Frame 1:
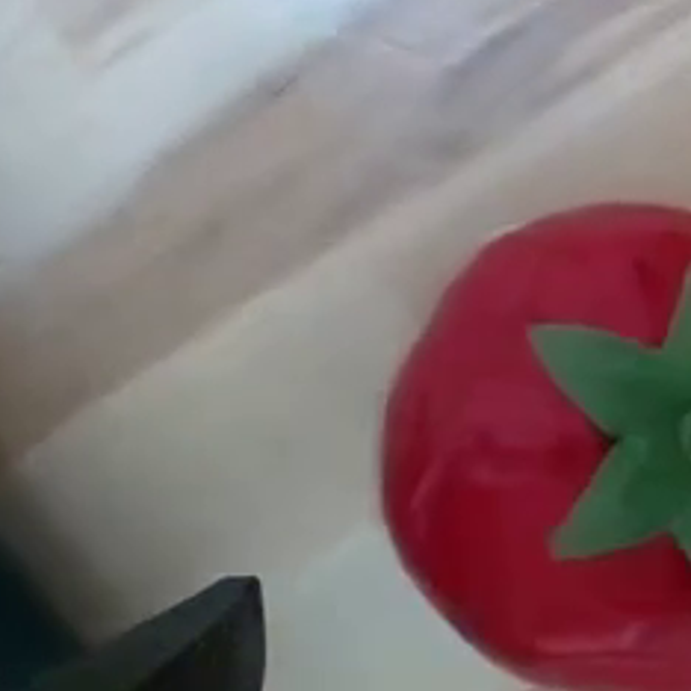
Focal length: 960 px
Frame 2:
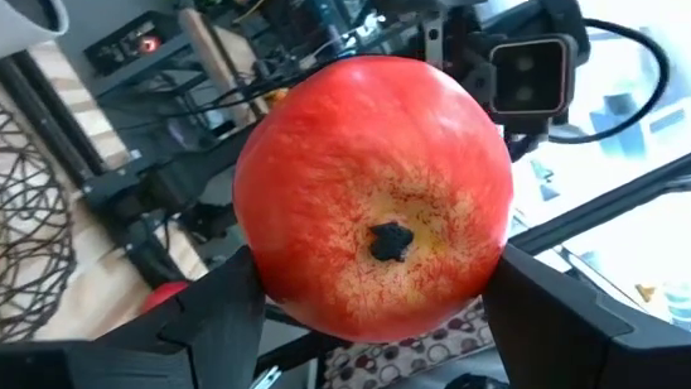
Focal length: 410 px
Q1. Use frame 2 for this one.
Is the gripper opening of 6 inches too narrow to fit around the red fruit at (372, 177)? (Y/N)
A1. N

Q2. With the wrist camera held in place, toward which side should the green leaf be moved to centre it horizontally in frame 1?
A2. left

